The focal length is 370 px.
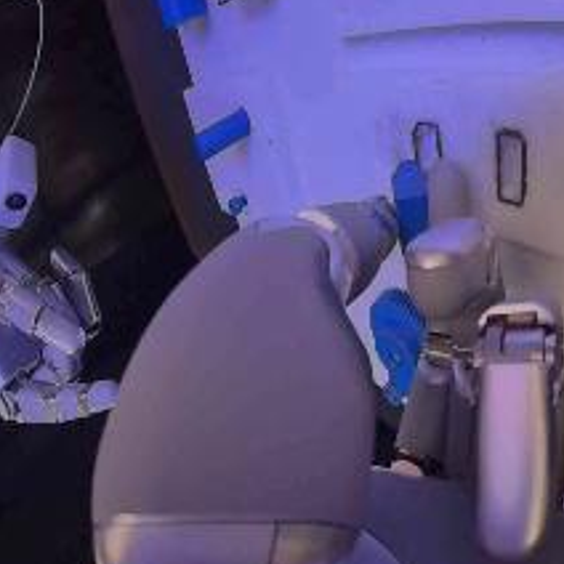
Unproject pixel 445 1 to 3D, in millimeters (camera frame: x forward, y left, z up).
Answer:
(99, -51, 77)

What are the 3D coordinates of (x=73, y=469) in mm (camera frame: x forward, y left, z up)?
(821, 545, -369)

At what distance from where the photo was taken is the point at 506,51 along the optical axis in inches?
3.75

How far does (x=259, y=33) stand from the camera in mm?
208

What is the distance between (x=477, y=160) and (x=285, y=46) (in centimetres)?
12.6

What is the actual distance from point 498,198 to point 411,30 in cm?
6.4

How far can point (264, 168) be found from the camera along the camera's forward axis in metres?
0.258

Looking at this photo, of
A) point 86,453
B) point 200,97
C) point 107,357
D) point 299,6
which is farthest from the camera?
point 107,357

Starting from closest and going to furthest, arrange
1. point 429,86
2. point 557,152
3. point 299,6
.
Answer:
point 557,152
point 429,86
point 299,6

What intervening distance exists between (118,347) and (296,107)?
101.5cm

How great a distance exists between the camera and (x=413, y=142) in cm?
14.1

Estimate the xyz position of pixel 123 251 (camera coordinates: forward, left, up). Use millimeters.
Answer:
(1045, 471, 67)

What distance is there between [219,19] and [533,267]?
0.798ft

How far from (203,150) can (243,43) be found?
2.50 inches

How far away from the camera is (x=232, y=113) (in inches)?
10.33

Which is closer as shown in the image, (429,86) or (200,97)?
(429,86)

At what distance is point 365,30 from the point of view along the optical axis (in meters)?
0.133

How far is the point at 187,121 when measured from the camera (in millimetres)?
412

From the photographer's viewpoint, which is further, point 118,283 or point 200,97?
point 118,283

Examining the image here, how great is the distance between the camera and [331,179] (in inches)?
8.43

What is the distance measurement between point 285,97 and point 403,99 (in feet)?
0.315

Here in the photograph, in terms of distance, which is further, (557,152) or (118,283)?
(118,283)

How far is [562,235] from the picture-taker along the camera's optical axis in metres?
0.103
